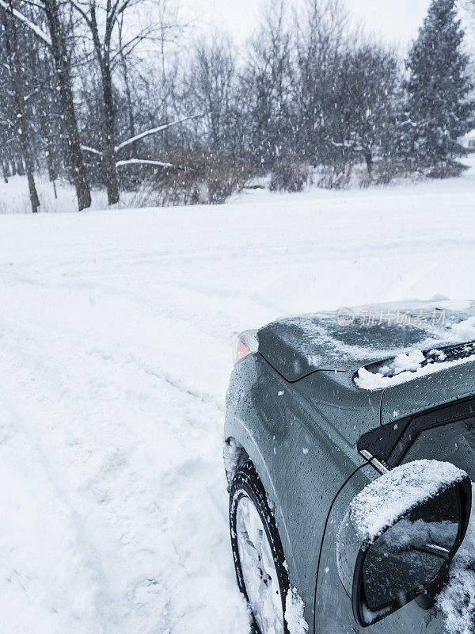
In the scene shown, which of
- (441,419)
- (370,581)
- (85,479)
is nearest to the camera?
(370,581)

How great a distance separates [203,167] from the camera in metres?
17.5

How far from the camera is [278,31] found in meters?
29.2

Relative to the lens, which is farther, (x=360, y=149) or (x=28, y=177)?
(x=360, y=149)

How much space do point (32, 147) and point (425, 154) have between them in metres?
28.5

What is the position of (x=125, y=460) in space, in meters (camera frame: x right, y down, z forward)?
(-0.82, 1.05, 3.09)

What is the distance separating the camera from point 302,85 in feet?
93.2

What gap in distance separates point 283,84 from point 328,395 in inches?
1259

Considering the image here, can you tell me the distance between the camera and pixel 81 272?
24.2 feet

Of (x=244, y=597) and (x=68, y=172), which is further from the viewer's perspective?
(x=68, y=172)

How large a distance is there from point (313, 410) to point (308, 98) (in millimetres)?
30387

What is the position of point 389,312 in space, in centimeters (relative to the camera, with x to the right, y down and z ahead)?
(85, -2, 236)

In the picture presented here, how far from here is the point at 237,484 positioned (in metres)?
2.04

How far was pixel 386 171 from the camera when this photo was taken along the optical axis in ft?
68.4

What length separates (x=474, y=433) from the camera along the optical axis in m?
1.17

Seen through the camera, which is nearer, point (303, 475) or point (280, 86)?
point (303, 475)

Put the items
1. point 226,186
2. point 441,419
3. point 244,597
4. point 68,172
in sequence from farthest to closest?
point 68,172 → point 226,186 → point 244,597 → point 441,419

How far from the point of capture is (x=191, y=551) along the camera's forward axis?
7.98ft

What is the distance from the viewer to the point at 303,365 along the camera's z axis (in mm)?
1749

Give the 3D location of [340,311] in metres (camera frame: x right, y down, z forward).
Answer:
(0.61, -0.04, 2.51)

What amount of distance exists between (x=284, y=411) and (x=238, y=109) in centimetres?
3078

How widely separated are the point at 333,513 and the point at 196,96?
38.7m

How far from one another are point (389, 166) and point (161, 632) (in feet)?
73.6
